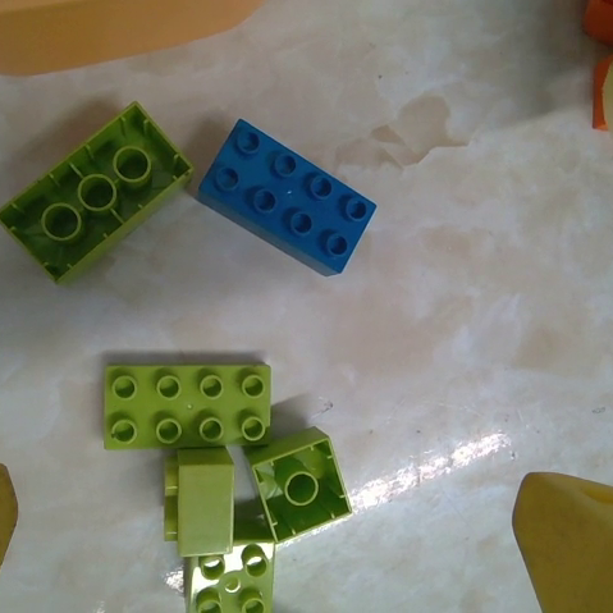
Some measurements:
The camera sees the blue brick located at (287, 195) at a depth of 8 inches.
